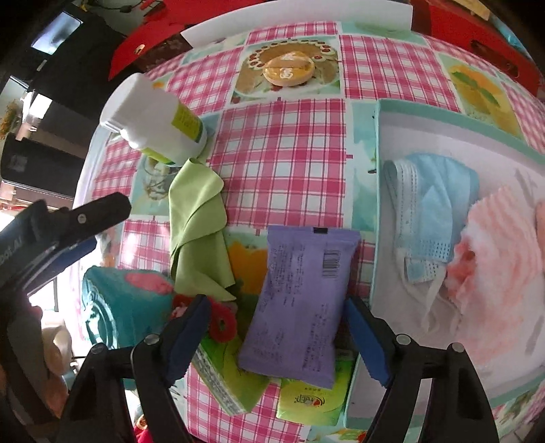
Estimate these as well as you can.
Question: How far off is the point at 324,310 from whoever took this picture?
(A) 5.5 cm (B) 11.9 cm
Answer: (B) 11.9 cm

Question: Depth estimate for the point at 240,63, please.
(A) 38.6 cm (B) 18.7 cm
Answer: (B) 18.7 cm

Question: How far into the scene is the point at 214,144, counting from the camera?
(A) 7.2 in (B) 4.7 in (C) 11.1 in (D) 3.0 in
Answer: (A) 7.2 in

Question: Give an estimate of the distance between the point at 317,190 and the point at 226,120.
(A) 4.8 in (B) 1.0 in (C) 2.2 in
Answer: (A) 4.8 in

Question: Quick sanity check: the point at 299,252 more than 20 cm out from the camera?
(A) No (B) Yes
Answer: (A) No

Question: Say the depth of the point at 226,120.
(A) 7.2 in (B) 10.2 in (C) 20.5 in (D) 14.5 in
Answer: (A) 7.2 in

